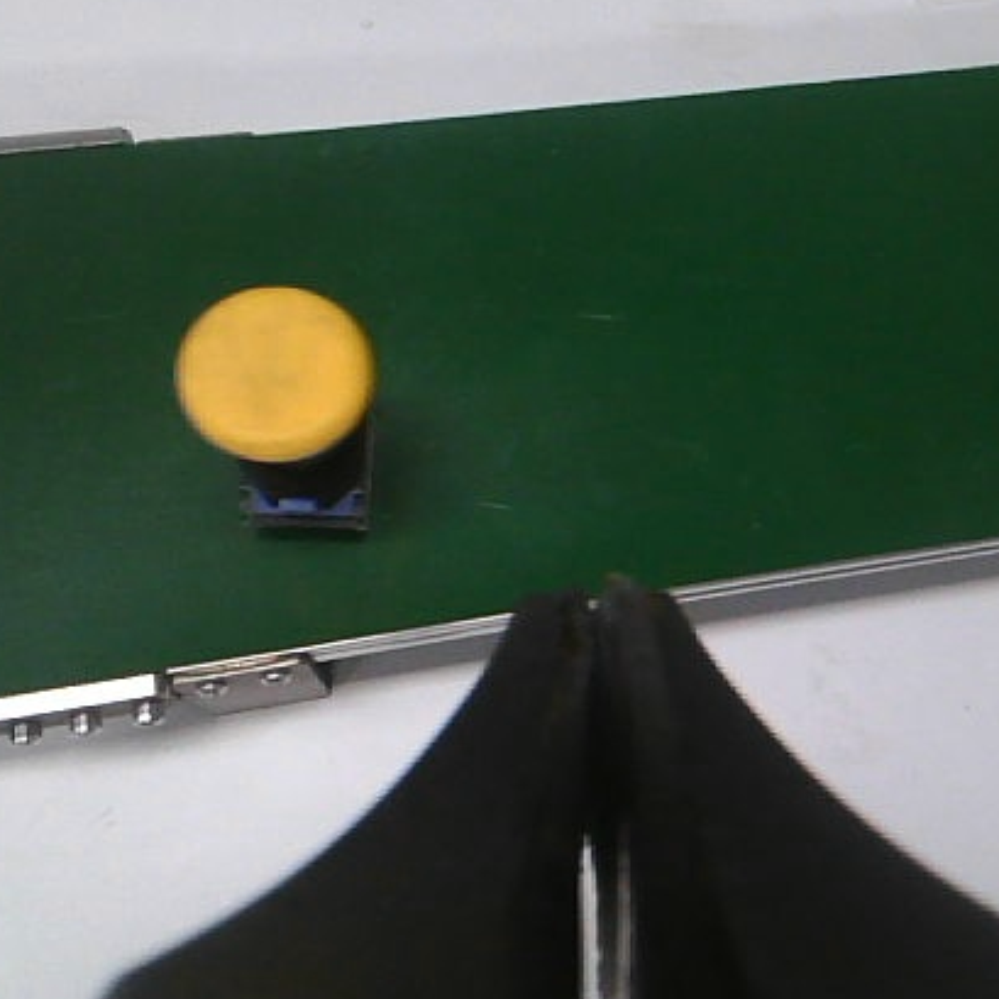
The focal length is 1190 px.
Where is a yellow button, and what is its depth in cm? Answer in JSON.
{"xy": [274, 372], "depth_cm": 25.0}
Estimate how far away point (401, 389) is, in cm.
32.5
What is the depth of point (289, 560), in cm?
30.6
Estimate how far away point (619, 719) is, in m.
0.099
